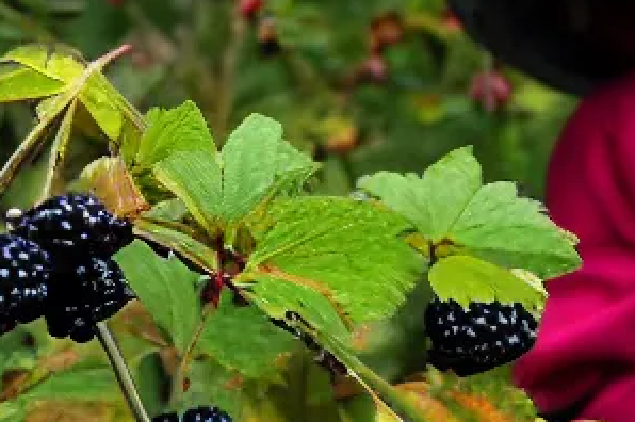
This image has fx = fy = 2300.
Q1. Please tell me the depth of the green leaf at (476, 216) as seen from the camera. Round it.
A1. approx. 45 cm

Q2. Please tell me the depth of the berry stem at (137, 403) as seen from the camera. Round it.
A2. approx. 42 cm

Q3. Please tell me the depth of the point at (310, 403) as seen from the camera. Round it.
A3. approx. 49 cm

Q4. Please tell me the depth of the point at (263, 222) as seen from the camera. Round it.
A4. approx. 42 cm

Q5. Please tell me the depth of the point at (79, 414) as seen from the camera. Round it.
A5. approx. 51 cm

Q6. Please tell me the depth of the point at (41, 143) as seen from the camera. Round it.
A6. approx. 41 cm

